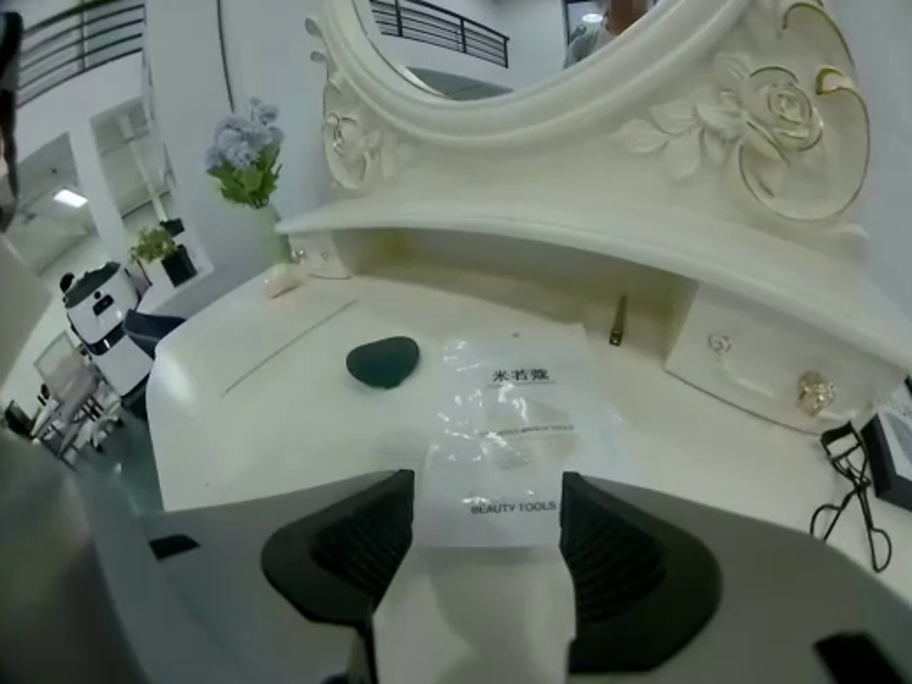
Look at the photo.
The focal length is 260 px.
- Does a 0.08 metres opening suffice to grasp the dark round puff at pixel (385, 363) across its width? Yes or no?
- yes
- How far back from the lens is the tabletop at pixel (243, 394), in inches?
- I'd say 7.3 inches.
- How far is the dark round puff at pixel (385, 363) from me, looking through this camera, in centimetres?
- Its depth is about 18.7 centimetres.
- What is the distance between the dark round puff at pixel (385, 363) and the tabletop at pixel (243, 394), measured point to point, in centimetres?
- 14.6 centimetres
